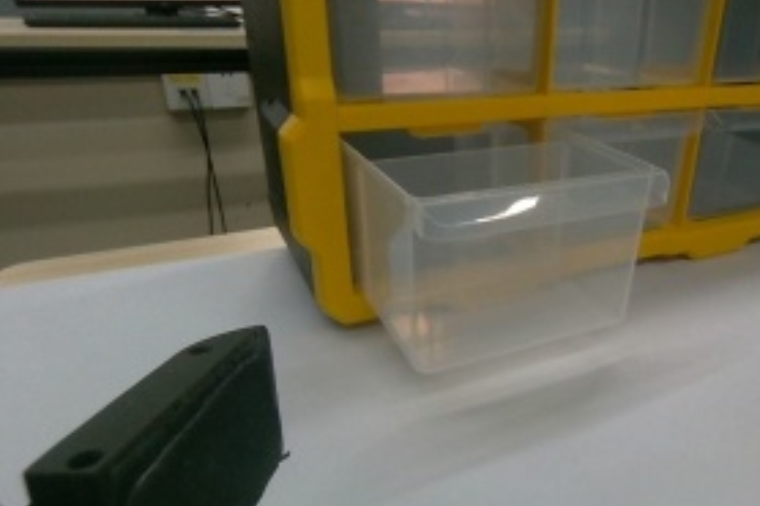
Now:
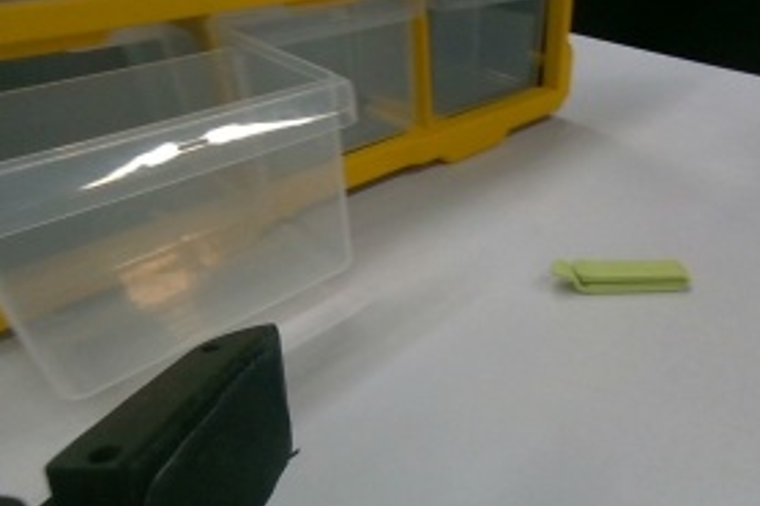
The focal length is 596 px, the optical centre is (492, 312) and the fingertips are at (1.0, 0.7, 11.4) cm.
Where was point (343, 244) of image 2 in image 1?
[621, 304]
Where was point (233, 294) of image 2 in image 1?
[516, 327]
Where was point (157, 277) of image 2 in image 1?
[464, 305]
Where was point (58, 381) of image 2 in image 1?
[416, 357]
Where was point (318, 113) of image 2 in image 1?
[635, 194]
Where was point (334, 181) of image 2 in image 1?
[627, 250]
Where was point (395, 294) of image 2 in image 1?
[648, 354]
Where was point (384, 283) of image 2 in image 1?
[638, 344]
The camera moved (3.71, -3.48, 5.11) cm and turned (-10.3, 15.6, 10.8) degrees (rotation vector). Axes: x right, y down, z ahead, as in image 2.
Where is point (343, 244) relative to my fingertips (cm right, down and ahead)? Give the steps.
In image 1: (621, 304)
Lens distortion: small
With the camera's turn undone = (621, 304) rotated by (10.3, -15.6, -10.8) degrees = (444, 188)
Parallax in x = 444 − 343 = 101 px
Pixels from centre = 444 − 492 = -48 px
Depth = (focal length × move right − pixels from centre × move ahead) / parallax = (596 × 3.71 − (-48) × 5.11) / 101 = (2211.16 − (-245.28)) / 101 = 2456.44 / 101 = 24.3 cm
Right of the camera = (x − centre x) × depth / focal length = (343 − 492) × 24.3 / 596 = -6.1 cm
Down from the camera = (y − centre y) × depth / focal length = (244 − 312) × 24.3 / 596 = -2.8 cm
From the fingertips = (right, down, depth) − fingertips = (-6.1, -2.8, 24.3) − (1.0, 0.7, 11.4) = (-7.1, -3.5, 12.9) cm
Between the fingers? no
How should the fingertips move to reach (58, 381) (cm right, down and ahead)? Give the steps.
In image 1: (416, 357)
Lens distortion: small
With the camera's turn undone = (416, 357) rotated by (10.3, -15.6, -10.8) degrees = (242, 280)
Parallax in x = 242 − 58 = 184 px
Pixels from centre = 242 − 492 = -250 px
Depth = (focal length × move right − pixels from centre × move ahead) / parallax = (596 × 3.71 − (-250) × 5.11) / 184 = (2211.16 − (-1277.5)) / 184 = 3488.66 / 184 = 19.0 cm
Right of the camera ≈ -14.0 cm
Down from the camera ≈ 2.2 cm
From the fingertips = (right, down, depth) − fingertips = (-14.0, 2.2, 19.0) − (1.0, 0.7, 11.4) = (-15.0, 1.5, 7.6) cm
Between the fingers? no
